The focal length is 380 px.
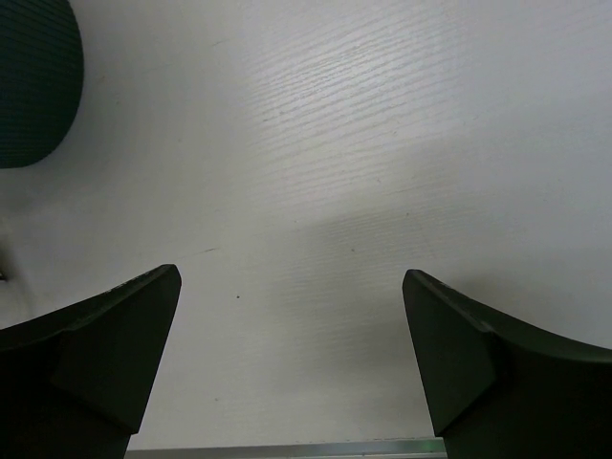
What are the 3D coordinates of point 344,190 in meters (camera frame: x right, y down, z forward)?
(0.024, -0.028, 0.234)

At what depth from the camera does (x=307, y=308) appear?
0.836 feet

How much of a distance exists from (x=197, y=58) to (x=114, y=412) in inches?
8.79

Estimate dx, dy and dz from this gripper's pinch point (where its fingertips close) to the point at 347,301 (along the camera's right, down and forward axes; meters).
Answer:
(0.033, 0.027, 0.096)

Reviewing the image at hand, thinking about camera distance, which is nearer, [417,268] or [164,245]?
[417,268]

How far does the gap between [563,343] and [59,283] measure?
0.358 metres

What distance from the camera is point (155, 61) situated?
10.12 inches

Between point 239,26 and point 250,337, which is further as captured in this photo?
point 250,337

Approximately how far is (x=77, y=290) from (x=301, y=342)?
0.198 m

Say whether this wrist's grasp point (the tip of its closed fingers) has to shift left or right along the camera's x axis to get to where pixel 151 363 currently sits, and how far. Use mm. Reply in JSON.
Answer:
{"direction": "left", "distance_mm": 45}

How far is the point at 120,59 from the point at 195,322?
198 millimetres

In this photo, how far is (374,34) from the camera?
21.5cm

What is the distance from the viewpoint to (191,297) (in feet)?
0.918

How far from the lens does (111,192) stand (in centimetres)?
28.5

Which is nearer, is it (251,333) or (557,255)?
(557,255)

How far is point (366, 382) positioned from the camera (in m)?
0.251

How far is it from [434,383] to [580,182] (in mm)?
155

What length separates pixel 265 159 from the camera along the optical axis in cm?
24.6

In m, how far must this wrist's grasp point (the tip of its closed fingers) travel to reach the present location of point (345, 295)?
0.104

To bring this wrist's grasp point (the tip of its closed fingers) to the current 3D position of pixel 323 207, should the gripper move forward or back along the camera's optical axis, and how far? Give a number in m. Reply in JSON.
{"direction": "forward", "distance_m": 0.091}

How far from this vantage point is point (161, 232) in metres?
0.278

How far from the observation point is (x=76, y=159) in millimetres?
290

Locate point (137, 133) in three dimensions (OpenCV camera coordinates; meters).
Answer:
(-0.123, -0.074, 0.270)

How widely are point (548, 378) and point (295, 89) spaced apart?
0.696 feet

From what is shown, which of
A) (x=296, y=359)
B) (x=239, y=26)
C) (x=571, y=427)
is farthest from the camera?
(x=296, y=359)

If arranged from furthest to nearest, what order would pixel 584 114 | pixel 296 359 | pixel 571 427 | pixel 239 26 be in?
pixel 296 359 > pixel 239 26 > pixel 584 114 > pixel 571 427

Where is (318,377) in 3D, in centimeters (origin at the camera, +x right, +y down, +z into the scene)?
(0.9, 9.9, 26.1)
